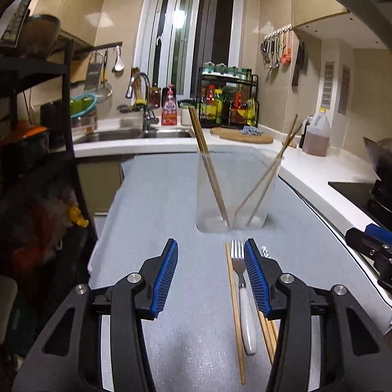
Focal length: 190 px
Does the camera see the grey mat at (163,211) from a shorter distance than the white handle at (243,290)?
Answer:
No.
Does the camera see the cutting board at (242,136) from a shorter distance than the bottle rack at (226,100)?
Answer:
Yes.
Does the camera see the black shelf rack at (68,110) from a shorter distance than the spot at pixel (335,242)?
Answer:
No.
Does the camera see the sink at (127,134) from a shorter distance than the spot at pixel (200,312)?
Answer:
No.
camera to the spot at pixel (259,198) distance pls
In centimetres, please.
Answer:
Somewhere near 33.9 cm.
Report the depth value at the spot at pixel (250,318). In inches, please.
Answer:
Its depth is about 7.5 in.
